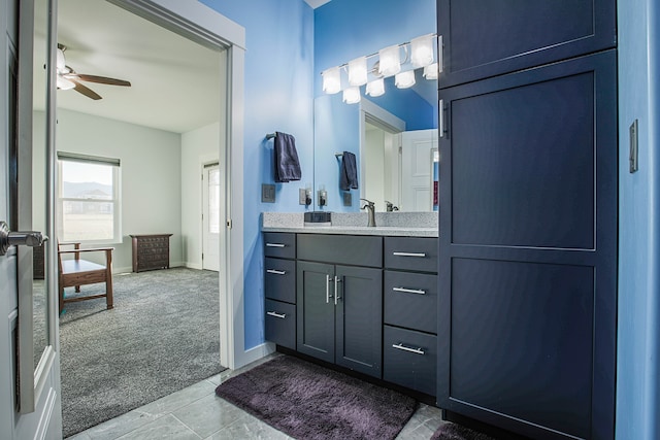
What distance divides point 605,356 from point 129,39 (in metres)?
3.97

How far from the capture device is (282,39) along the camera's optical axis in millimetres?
2332

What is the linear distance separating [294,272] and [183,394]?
0.88 meters

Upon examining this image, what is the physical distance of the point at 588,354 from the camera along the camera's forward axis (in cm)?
111

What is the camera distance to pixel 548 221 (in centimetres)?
117

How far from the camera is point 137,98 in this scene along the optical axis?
14.3 ft

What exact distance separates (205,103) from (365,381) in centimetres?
431

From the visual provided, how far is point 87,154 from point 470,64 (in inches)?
228

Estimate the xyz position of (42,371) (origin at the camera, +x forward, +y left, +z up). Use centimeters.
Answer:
(103, 93, -49)

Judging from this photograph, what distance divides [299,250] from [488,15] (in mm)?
1492

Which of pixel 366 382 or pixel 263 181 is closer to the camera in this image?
pixel 366 382

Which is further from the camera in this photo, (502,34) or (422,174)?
(422,174)

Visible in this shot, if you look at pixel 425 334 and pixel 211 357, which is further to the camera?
pixel 211 357

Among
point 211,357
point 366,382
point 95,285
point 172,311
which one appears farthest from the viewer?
point 95,285

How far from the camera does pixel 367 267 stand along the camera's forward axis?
1713mm

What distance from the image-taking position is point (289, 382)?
179 centimetres

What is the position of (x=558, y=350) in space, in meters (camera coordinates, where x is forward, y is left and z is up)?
(1.16, -0.83, -0.48)

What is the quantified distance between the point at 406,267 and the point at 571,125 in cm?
87

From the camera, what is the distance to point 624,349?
922mm

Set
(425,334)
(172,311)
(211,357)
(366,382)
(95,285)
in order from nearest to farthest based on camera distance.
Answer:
(425,334), (366,382), (211,357), (172,311), (95,285)

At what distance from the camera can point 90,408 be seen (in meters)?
1.57

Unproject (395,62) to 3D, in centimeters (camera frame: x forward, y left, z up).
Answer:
(219, -45, 108)

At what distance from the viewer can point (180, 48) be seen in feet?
10.2
